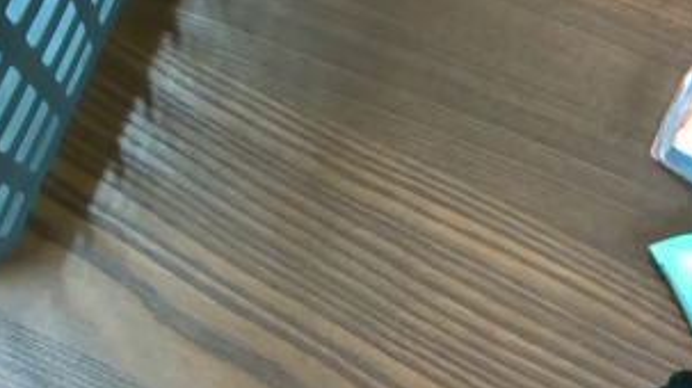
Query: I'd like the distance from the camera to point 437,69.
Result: Somewhere near 382 millimetres.
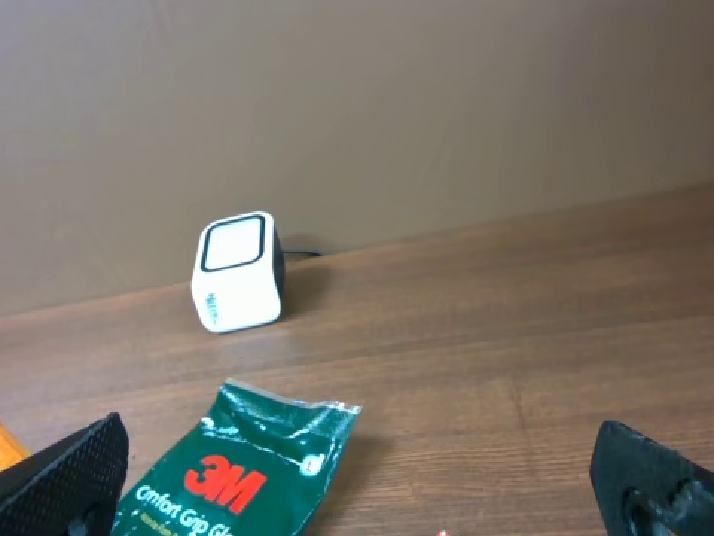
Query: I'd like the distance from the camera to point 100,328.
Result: Somewhere near 603 millimetres.
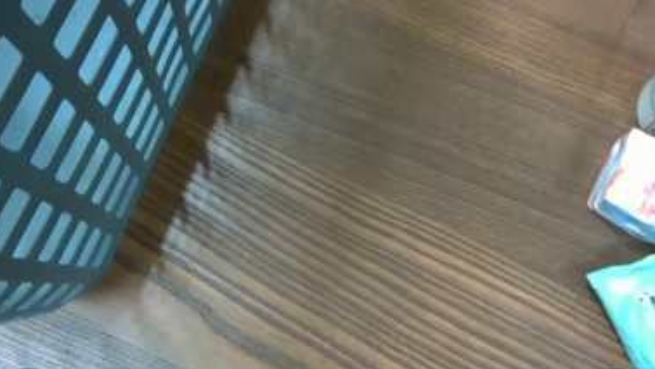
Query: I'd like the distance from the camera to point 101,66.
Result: Somewhere near 225 millimetres.
